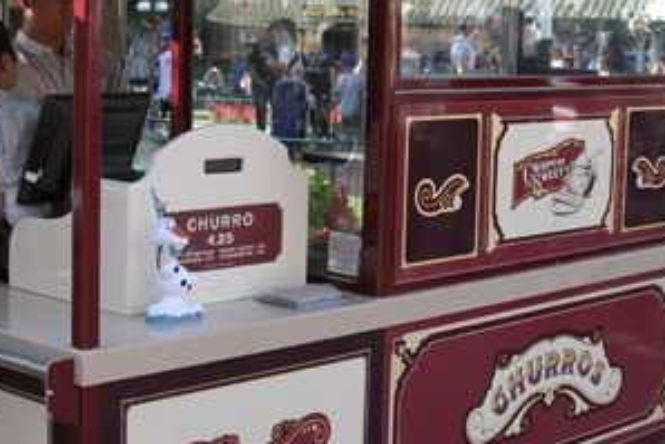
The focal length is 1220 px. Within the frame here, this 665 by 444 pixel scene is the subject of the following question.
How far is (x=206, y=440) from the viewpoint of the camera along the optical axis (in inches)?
147

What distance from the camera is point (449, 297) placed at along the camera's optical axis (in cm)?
439

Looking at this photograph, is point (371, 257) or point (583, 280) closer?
point (371, 257)

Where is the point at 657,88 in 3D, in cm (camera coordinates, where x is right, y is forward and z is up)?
(141, 525, 58)

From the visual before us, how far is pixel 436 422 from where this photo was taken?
14.6ft

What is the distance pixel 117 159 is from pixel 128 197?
2.18 feet

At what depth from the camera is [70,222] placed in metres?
3.93

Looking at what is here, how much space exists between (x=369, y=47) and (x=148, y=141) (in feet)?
5.74

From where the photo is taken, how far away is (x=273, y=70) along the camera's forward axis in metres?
4.91

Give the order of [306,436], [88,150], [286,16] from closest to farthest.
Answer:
[88,150] → [306,436] → [286,16]

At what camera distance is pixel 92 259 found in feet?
11.2

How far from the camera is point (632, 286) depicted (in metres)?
5.25

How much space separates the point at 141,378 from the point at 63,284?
627 millimetres

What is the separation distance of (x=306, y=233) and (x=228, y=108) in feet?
2.99

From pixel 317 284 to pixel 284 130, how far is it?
0.68 meters

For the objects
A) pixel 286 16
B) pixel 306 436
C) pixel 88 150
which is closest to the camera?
pixel 88 150

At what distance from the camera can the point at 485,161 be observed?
4499mm

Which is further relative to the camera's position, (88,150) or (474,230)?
(474,230)

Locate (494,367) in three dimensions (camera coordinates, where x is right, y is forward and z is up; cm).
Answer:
(61, 464, -55)

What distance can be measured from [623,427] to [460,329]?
1.27m

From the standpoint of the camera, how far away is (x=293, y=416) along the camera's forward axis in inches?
156

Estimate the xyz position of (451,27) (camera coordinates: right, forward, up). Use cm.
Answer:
(43, 438, 70)

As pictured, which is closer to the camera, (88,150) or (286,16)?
(88,150)
